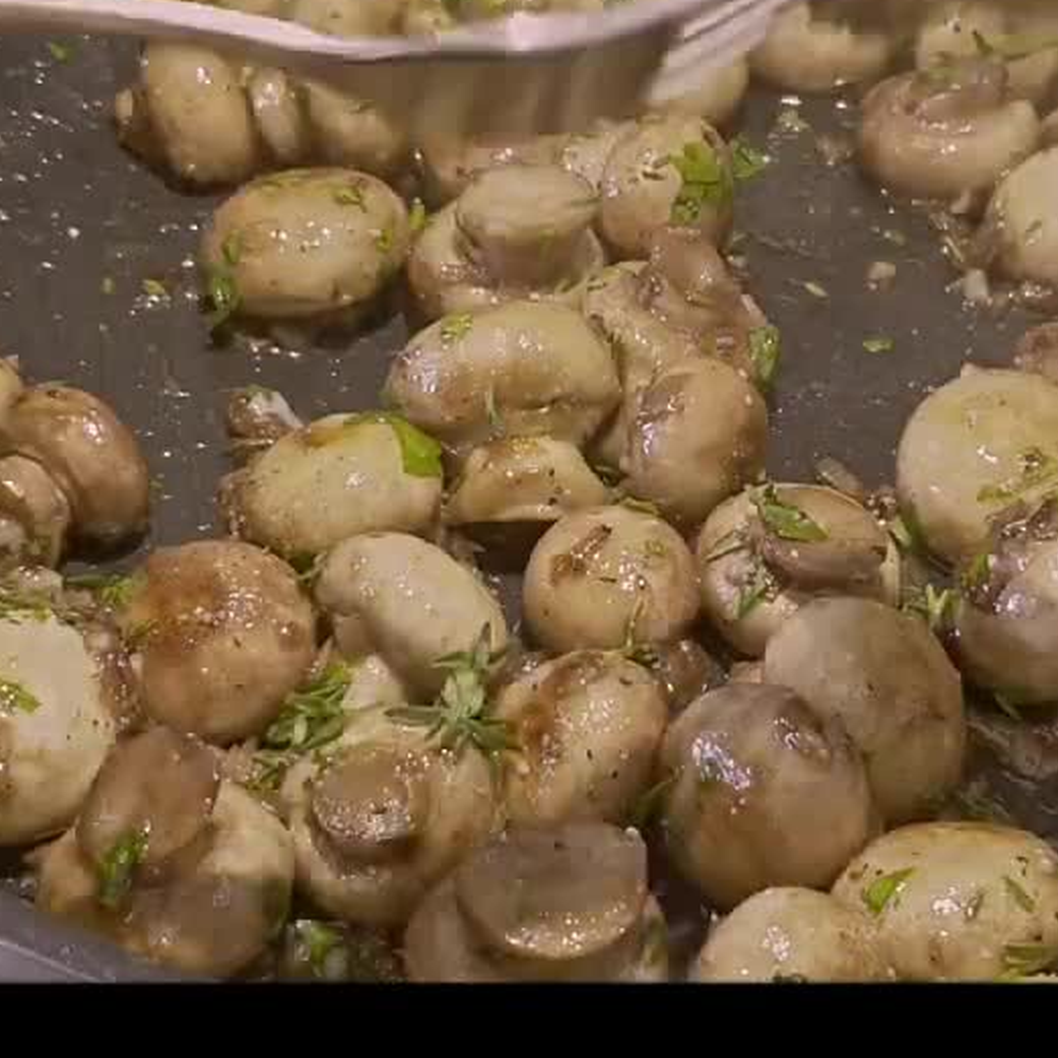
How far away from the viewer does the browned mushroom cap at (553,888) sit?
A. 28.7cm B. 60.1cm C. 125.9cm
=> A
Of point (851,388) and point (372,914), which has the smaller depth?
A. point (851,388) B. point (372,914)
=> B
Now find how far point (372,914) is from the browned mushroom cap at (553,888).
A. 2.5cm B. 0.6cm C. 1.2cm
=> A
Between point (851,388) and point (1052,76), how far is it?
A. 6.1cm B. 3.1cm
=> A
